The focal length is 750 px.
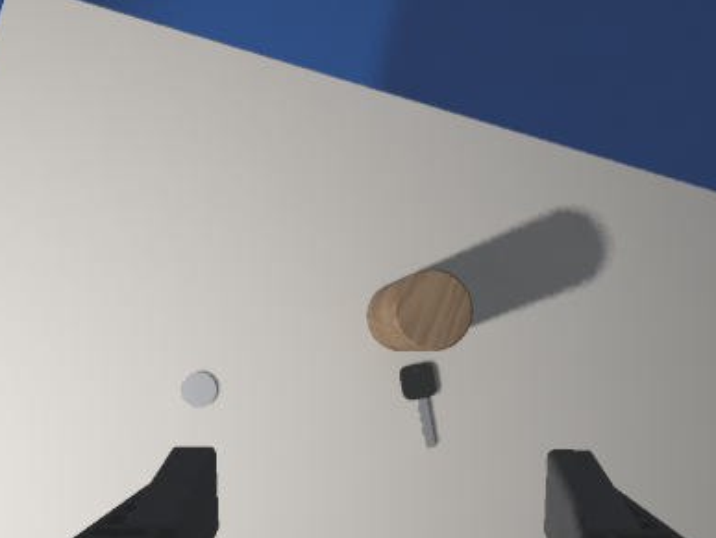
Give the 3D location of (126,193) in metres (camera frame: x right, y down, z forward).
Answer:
(-0.153, -0.050, 0.495)

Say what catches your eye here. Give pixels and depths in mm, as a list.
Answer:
- coin [198,389]: 487 mm
- cylinder [420,313]: 431 mm
- key [420,392]: 510 mm

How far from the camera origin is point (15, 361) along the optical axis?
0.472 meters

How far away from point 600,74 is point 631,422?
1.126 meters

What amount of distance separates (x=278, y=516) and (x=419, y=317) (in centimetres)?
17.0

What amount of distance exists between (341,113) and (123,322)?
8.07 inches

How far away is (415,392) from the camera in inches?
20.05

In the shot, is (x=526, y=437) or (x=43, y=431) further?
(x=526, y=437)

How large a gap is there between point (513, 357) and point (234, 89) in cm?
27.0

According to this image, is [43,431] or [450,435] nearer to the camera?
[43,431]

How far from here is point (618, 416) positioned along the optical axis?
1.759ft

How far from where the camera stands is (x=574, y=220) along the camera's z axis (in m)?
0.547

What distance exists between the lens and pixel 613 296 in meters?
0.546

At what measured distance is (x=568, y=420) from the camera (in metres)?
0.529

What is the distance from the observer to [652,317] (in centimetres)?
54.9

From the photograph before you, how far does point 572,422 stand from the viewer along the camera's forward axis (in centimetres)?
53.0

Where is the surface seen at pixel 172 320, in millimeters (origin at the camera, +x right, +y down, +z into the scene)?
(-121, 34, 491)
